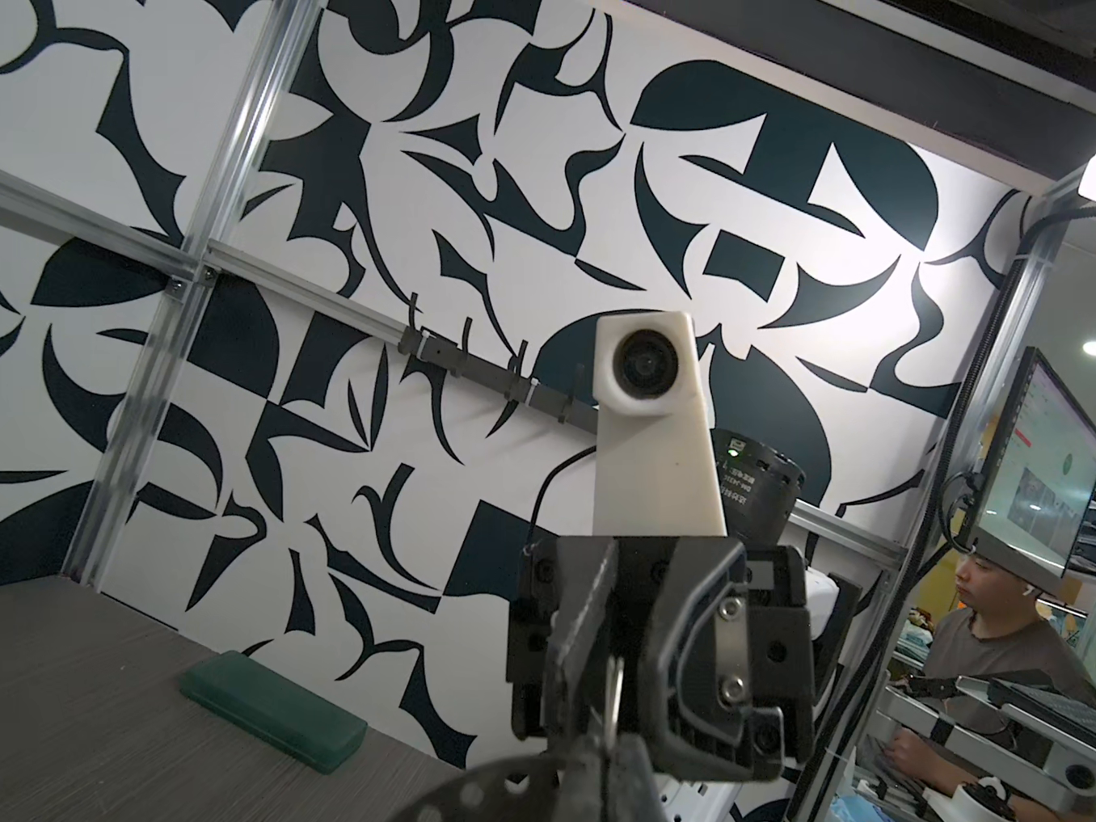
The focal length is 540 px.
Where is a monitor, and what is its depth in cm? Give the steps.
Pixel: (1043, 465)
Opposite edges: (1006, 568), (1068, 392)
Span in the image = √((1068 − 1006)² + (568 − 392)²) = 187 px
Physical span ≈ 20.3 cm
Distance = focal length × physical span / span in the image = 540 × 20.3 / 187 = 58.6 cm
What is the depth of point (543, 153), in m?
0.737
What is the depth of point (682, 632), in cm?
13.7
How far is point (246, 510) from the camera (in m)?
0.755
